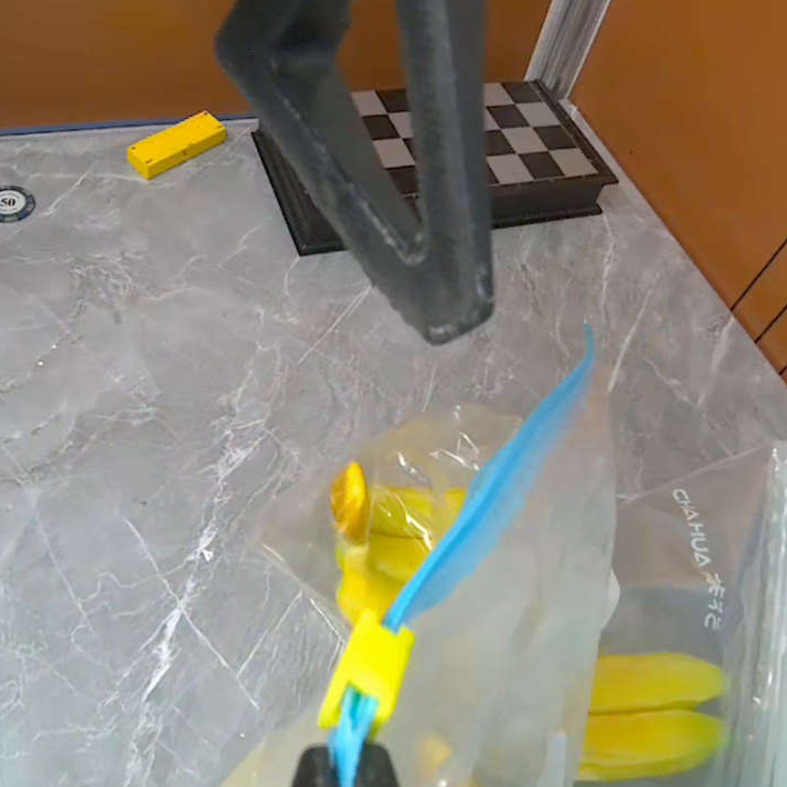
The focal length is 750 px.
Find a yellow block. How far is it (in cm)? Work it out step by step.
Location: (151, 157)
Edges: (131, 166), (219, 122)
Size in pixels = √((219 - 131)² + (166 - 122)²) = 98 px
True size ≈ 9.3 cm
Depth = focal length × true size / size in pixels = 750 × 9.3 / 98 = 71.2 cm
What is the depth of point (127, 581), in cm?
44.9
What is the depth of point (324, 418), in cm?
54.2
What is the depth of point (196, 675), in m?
0.426
